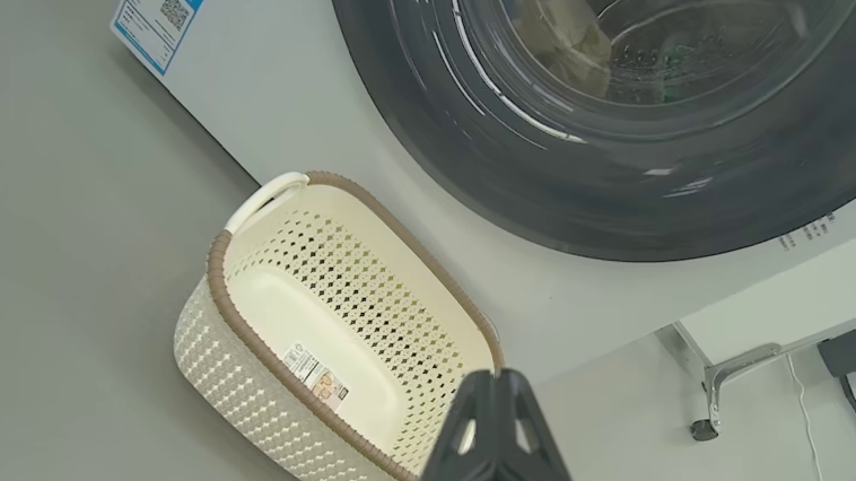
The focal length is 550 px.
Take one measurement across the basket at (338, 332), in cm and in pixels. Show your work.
True size ≈ 23.9 cm
Edge pixels: (248, 439), (416, 242)
Apparent size = √((416 − 248)² + (439 − 242)²) = 259 px
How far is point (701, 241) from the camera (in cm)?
43.6
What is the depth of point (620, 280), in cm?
51.9
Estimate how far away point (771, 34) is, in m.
0.382
